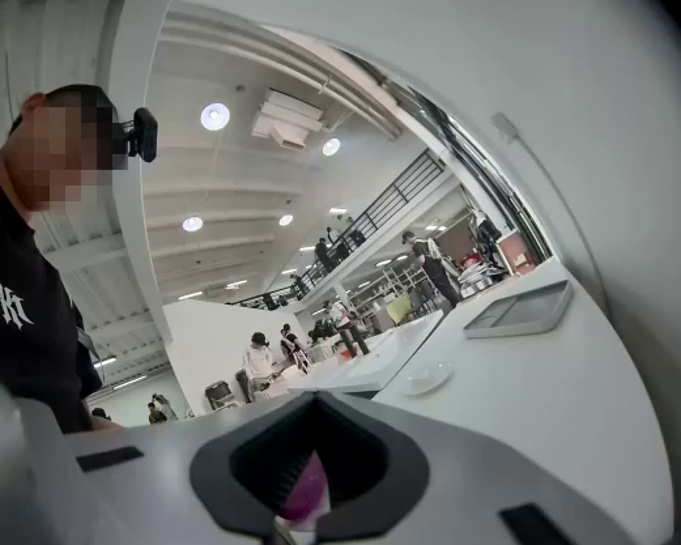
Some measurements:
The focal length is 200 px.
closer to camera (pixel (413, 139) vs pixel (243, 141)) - pixel (243, 141)
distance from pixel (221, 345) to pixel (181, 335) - 1.03 m
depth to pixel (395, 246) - 5.94 m
